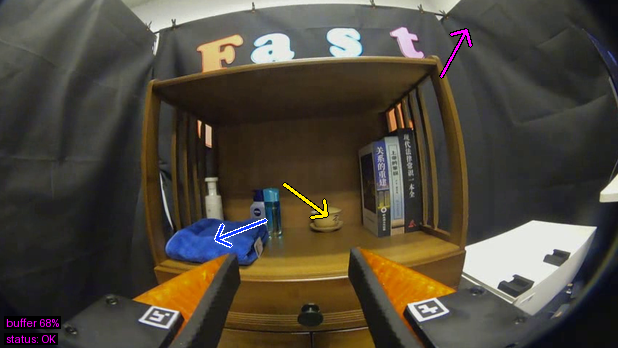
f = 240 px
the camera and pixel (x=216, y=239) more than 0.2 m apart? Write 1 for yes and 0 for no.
1
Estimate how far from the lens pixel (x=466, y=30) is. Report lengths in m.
approximately 1.106 m
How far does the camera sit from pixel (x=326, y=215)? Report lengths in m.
approximately 0.623 m
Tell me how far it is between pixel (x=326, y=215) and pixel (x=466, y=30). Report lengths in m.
approximately 1.767 m
